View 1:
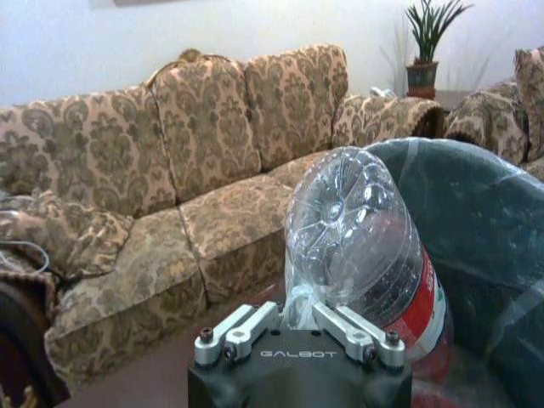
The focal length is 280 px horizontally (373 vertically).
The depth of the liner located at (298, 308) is 0.18 m.
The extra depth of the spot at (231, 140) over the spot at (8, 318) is 0.78 m.
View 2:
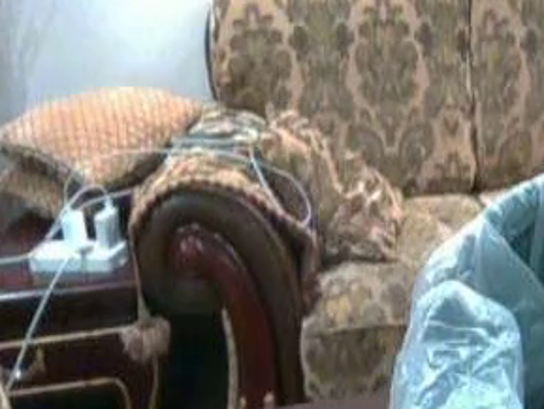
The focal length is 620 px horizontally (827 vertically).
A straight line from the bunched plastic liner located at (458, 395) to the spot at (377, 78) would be 1.62 m long.
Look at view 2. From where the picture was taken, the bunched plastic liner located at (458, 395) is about 0.19 m away.
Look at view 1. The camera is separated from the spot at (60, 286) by 1.04 m.
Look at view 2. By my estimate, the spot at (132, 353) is 1.30 m from the camera.
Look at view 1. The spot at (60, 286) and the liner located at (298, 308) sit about 1.22 m from each other.
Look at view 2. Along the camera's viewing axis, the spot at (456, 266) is 0.22 m out.
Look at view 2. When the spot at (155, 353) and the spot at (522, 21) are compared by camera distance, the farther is the spot at (522, 21).
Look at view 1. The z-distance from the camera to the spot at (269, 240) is 1.16 m.
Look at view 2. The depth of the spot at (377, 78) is 1.76 m.
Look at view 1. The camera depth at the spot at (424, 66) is 2.32 m.
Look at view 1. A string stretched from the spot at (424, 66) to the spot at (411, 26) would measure 0.42 m.
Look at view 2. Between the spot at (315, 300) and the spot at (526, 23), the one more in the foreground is the spot at (315, 300).
